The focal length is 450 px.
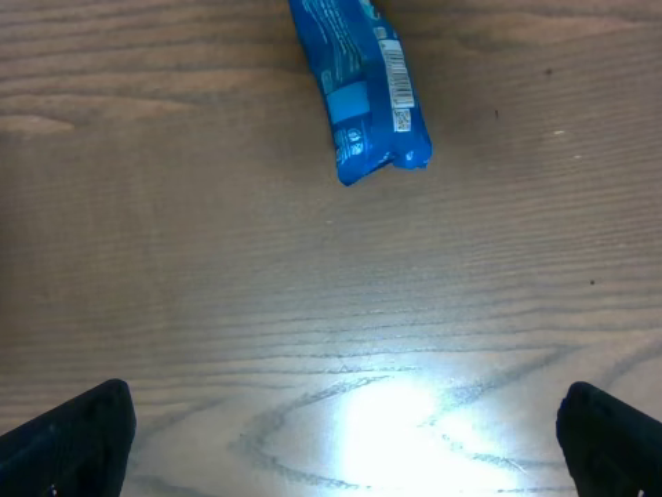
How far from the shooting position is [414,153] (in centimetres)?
23.9

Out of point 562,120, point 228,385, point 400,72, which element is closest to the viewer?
point 400,72

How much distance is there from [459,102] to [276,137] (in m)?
0.111

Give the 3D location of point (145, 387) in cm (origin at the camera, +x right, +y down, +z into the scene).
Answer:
(-11.9, 8.9, 28.9)

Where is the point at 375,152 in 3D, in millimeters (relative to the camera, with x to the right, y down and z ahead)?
(24, -51, 236)

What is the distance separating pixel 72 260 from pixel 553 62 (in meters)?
0.317

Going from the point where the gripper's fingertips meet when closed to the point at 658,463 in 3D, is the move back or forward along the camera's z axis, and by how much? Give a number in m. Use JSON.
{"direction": "back", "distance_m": 0.029}

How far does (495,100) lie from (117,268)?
9.95 inches

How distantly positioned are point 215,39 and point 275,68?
40 millimetres

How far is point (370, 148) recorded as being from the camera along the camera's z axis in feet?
0.770

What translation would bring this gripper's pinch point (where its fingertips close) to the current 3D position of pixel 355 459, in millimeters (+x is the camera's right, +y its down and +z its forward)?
(14, 99, 186)

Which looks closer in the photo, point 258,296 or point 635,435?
point 635,435

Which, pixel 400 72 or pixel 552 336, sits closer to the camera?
pixel 400 72

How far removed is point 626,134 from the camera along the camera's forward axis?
0.839ft

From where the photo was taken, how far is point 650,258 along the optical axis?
10.19 inches

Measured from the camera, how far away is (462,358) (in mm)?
272

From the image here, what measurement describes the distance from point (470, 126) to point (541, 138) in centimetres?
4.2

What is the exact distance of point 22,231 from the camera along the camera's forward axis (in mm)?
287

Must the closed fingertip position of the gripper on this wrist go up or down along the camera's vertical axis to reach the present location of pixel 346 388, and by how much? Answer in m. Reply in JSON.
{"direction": "down", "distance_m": 0.053}

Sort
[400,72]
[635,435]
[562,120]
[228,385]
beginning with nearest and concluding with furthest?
[635,435] < [400,72] < [562,120] < [228,385]

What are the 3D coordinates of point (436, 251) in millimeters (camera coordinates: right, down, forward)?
(64, 2, 269)

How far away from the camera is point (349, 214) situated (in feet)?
0.890

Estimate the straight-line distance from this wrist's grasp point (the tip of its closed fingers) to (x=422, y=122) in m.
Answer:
0.185

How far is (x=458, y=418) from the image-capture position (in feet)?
0.900

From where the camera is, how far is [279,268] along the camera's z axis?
27.7 centimetres

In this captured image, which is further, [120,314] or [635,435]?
[120,314]

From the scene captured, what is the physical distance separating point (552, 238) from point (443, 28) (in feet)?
0.458
